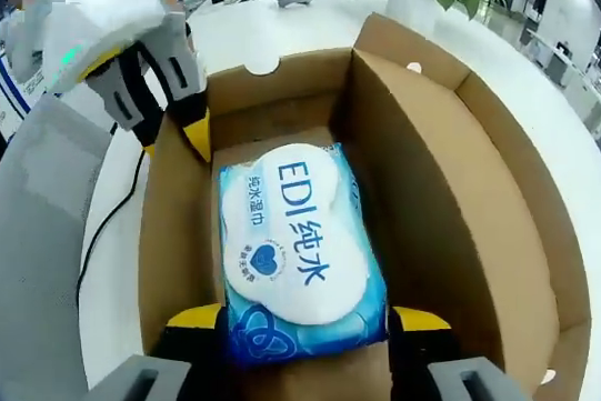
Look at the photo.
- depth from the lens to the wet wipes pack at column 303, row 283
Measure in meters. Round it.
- approx. 0.11 m
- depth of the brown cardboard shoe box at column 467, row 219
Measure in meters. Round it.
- approx. 0.09 m
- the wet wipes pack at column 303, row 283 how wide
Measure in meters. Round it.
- approx. 0.08 m
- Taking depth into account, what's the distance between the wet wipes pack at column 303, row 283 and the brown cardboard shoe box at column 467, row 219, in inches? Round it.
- approx. 3 in
